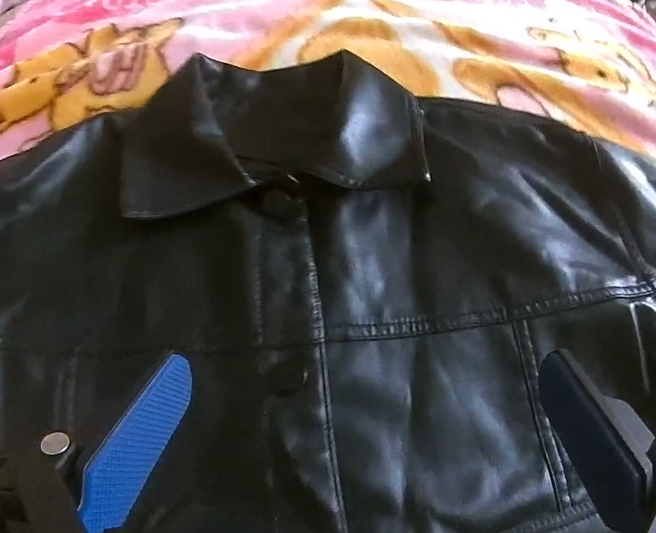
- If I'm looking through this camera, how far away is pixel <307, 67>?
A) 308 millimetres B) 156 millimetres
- A)
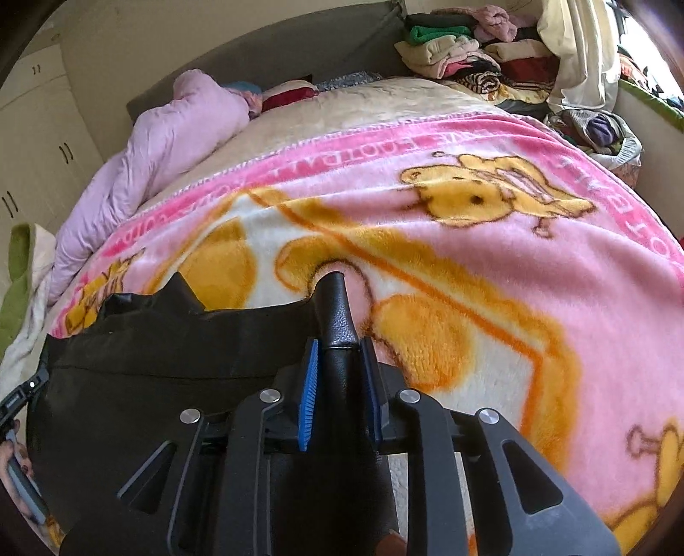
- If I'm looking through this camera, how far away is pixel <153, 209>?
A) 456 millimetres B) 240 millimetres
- A)
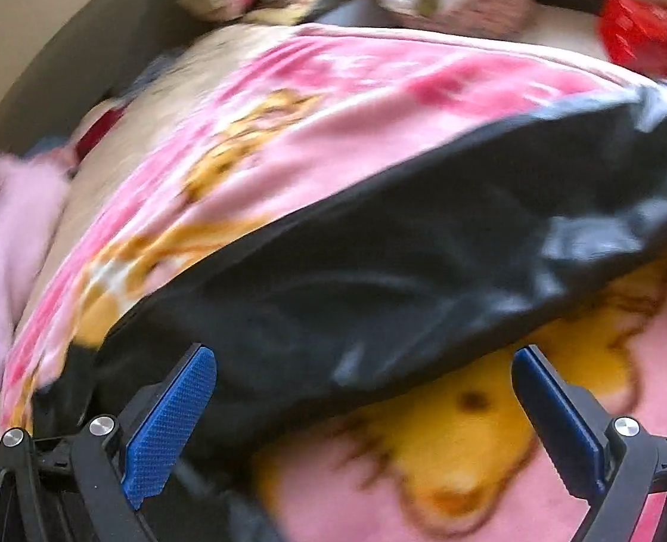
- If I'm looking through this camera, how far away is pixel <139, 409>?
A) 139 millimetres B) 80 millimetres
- B)
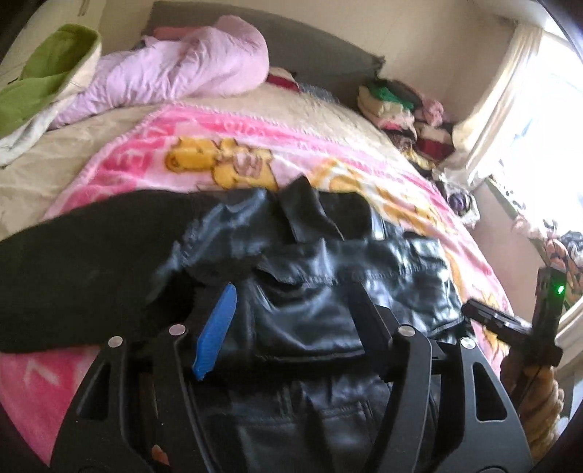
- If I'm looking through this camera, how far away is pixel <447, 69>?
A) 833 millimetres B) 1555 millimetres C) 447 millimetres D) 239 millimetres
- B)
